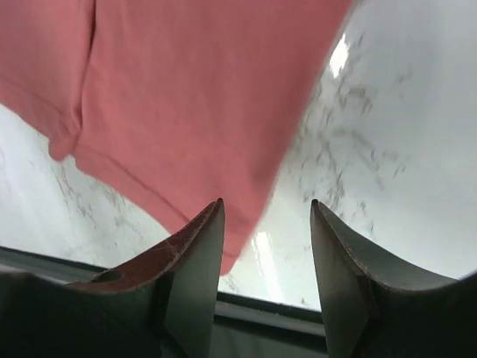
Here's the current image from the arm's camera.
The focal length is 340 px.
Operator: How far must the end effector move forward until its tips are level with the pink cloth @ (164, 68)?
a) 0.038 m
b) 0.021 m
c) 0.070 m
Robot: c) 0.070 m
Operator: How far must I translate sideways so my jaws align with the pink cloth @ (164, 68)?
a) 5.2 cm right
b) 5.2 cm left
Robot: b) 5.2 cm left
